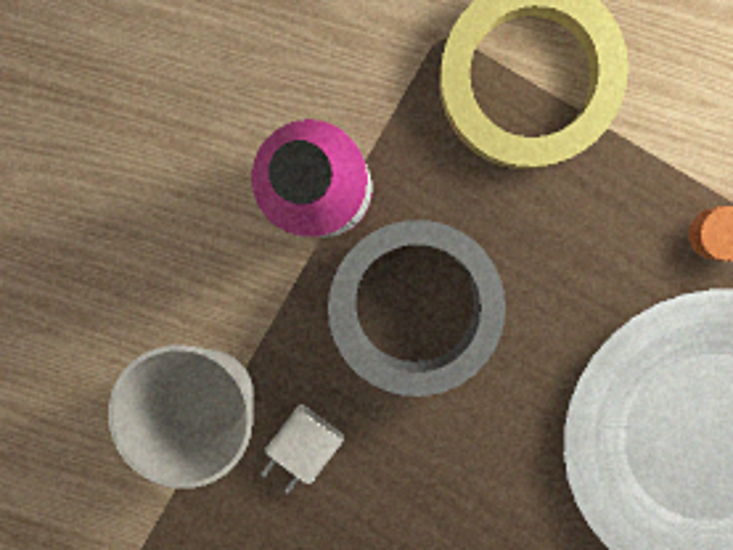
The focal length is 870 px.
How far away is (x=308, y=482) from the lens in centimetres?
55.3

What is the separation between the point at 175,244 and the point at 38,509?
204 millimetres

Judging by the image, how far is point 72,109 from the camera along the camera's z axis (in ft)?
1.859

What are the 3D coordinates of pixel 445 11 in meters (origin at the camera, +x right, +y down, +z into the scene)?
(0.049, -0.162, 0.556)

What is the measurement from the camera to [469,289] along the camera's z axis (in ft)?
1.842

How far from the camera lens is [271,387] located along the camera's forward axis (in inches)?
22.37

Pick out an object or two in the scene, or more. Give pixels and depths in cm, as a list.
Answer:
- bottle (310,181): 42.0 cm
- charger (302,445): 55.0 cm
- cup (181,416): 56.7 cm

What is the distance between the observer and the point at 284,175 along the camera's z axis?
1.379 ft

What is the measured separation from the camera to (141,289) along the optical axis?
57.0 centimetres

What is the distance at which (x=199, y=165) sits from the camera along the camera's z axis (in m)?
0.565

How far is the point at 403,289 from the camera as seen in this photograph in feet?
1.846

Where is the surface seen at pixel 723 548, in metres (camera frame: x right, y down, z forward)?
(0.229, 0.175, 0.551)
